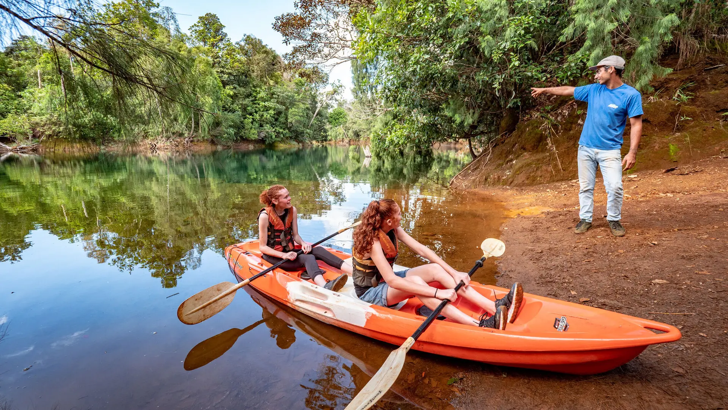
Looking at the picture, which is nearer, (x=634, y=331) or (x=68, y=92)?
(x=634, y=331)

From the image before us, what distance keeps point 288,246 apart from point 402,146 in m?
8.23

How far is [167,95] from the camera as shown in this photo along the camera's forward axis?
10.1 feet

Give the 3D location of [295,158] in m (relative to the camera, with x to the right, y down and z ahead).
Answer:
(-5.09, -3.41, 24.75)

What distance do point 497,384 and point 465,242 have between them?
3058 mm

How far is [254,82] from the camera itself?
1385 inches

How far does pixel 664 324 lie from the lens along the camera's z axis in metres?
2.00

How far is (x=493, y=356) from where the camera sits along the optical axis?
7.59 feet

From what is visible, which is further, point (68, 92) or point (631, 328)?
point (68, 92)

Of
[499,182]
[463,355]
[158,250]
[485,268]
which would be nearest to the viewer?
[463,355]

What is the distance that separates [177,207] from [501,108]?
30.3 feet

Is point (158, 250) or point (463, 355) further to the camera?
point (158, 250)

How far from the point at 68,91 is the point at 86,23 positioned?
66 centimetres

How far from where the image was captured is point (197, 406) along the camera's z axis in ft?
7.67

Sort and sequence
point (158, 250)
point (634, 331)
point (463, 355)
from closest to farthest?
1. point (634, 331)
2. point (463, 355)
3. point (158, 250)

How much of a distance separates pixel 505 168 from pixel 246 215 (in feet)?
22.1

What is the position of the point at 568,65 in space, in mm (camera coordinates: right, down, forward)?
(4308, -2943, 7047)

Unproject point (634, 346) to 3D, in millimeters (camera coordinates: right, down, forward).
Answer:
(1515, 788, 1871)

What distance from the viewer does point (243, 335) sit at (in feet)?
10.6

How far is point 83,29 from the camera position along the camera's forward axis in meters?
2.52

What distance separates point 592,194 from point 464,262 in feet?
5.75

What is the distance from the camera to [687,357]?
2053 mm

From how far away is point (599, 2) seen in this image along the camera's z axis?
5.78m
